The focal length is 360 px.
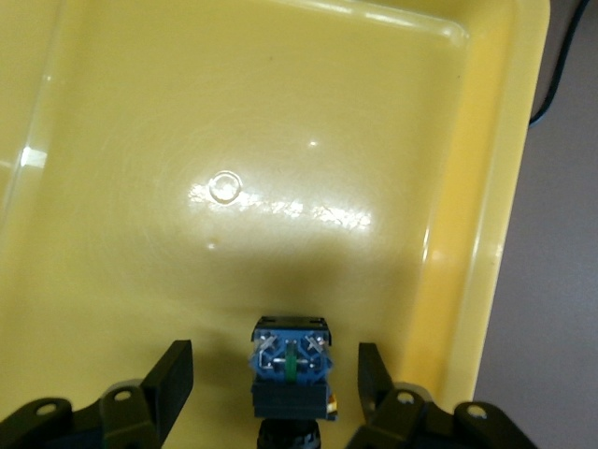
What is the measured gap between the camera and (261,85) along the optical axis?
190 mm

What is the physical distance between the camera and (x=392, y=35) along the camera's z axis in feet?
0.629

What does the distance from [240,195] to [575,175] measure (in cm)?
17.8

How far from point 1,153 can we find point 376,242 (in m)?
0.194

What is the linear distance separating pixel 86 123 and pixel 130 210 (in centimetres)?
5.1

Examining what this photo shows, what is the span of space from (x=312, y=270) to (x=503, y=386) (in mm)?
116

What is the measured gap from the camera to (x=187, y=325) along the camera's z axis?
0.183m

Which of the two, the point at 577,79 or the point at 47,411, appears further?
the point at 577,79

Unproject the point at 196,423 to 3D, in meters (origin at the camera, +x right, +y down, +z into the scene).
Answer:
(-0.053, 0.099, 0.181)

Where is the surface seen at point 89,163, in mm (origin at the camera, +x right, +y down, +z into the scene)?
(-110, -33, 186)

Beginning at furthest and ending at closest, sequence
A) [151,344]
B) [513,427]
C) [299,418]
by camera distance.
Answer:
[151,344] → [299,418] → [513,427]

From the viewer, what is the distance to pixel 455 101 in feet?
0.621

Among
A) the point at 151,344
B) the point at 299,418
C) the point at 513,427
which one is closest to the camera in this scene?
the point at 513,427

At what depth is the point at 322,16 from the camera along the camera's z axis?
192 millimetres

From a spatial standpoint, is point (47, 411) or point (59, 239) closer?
point (47, 411)

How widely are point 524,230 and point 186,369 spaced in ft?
0.587

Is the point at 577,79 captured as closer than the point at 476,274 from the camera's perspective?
No

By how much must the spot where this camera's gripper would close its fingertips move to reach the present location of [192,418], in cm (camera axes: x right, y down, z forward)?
(-4.4, 3.7, 1.7)

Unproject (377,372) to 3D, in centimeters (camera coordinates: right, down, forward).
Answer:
(2.7, 5.1, 12.6)

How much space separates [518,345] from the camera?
0.613ft

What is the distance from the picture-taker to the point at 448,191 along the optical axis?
0.183m

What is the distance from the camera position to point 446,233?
17.8cm

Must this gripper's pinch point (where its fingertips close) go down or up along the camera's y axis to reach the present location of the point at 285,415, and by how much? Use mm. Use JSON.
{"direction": "down", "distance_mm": 21}

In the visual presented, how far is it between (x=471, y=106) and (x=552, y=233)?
0.263 feet

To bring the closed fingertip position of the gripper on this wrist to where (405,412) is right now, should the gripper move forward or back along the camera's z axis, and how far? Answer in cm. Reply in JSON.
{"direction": "back", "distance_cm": 6.0}

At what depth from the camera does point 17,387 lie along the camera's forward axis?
7.10 inches

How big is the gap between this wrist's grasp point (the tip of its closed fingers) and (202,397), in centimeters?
5.0
